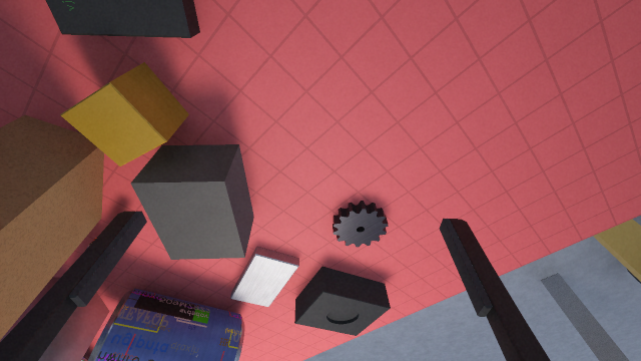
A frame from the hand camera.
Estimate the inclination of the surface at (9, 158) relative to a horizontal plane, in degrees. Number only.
90
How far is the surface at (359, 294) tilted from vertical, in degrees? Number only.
1
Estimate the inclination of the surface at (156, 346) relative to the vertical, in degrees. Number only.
25
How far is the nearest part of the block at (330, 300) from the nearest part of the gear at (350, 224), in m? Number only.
0.04
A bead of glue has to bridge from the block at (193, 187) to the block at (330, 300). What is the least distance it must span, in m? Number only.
0.08
